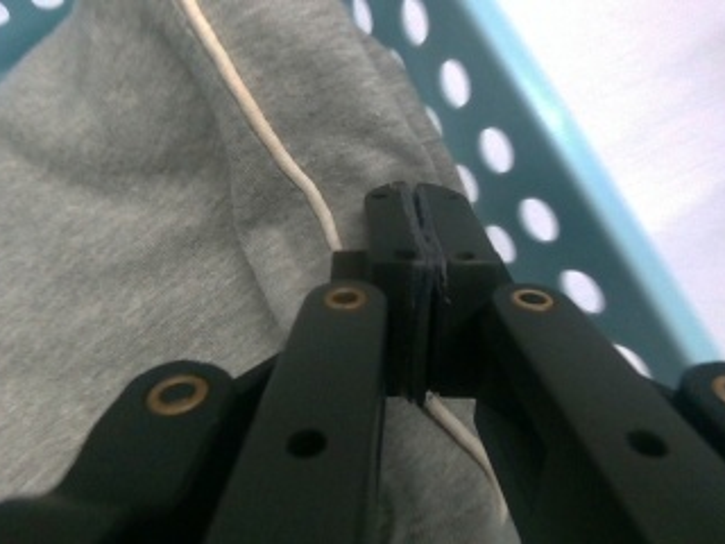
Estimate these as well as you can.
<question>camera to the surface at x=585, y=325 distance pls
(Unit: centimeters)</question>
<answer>6.5 cm.</answer>
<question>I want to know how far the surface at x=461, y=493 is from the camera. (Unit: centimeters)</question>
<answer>9.2 cm.</answer>
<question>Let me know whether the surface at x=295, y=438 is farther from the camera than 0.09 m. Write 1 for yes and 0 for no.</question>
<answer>0</answer>
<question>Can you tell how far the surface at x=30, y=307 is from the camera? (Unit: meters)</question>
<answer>0.115 m.</answer>
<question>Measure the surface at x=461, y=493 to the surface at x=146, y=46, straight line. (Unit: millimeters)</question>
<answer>118 mm.</answer>
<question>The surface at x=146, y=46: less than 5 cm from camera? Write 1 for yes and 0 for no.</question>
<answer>0</answer>
